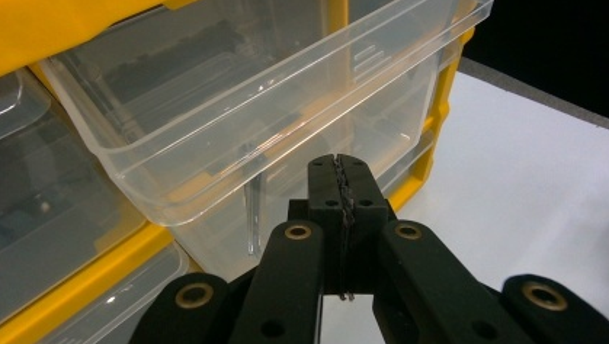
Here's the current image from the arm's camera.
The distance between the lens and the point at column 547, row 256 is 328 mm.
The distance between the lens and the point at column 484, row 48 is 1466 mm.
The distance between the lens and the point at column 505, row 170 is 399 mm.
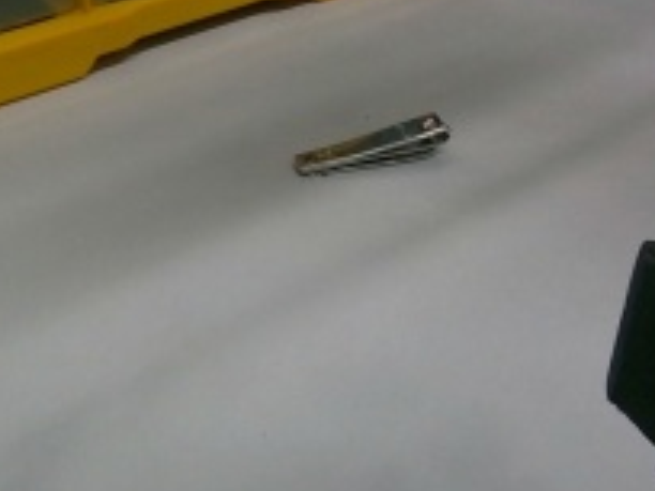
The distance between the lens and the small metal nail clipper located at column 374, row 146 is 261 mm.
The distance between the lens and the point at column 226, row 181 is 251 mm.
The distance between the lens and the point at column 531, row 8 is 385 mm.
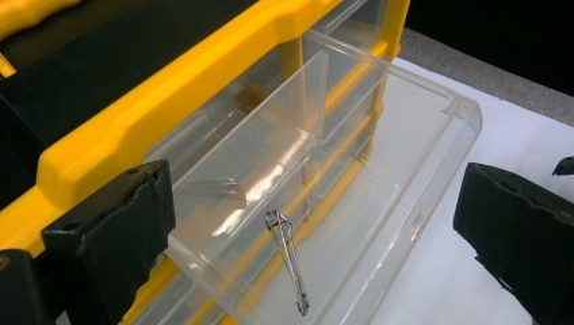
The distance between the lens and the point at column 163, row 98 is 105 mm.
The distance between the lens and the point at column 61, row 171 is 89 mm.
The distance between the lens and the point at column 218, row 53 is 116 mm.
